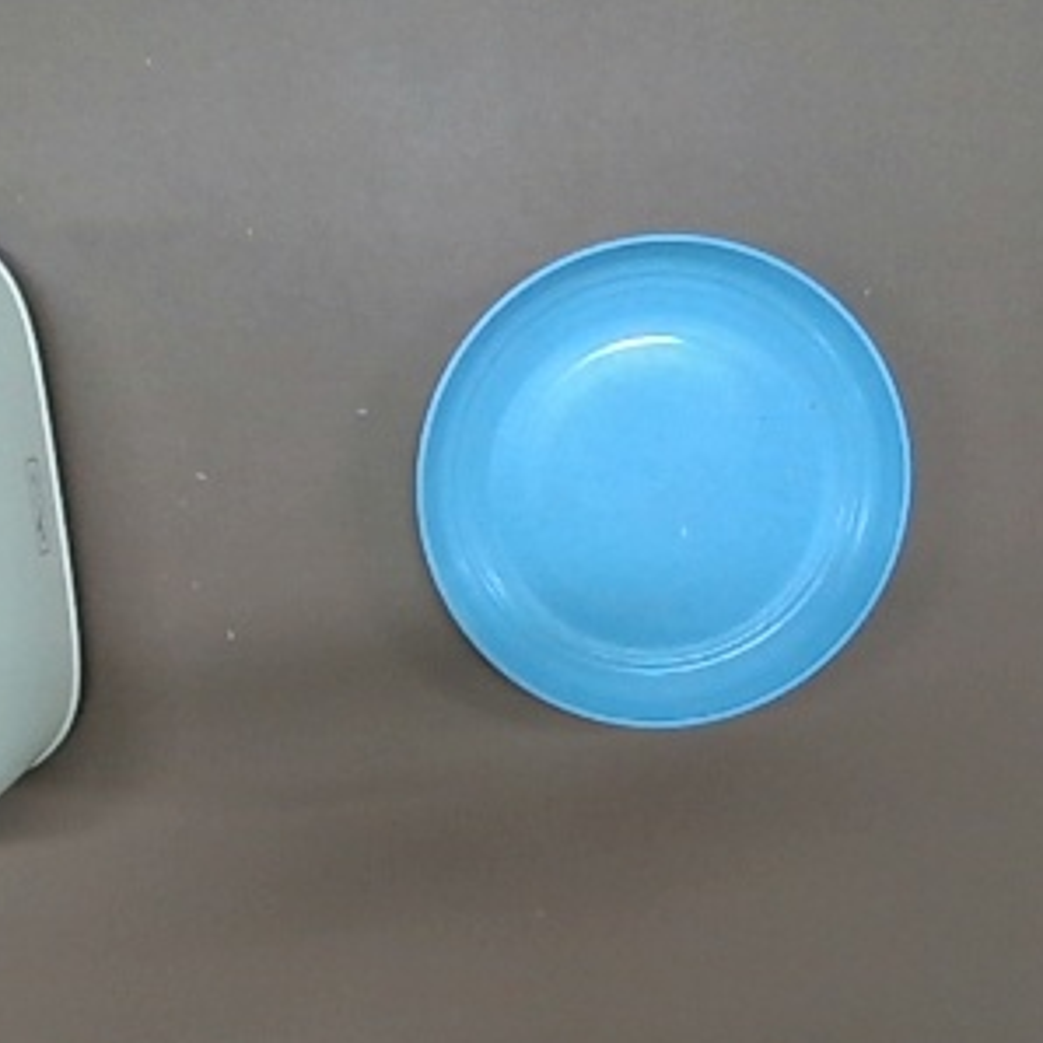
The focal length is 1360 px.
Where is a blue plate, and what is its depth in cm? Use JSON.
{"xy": [663, 456], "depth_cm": 56.2}
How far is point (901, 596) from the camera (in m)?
0.58
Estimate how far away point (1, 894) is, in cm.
60.5
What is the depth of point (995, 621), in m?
0.58
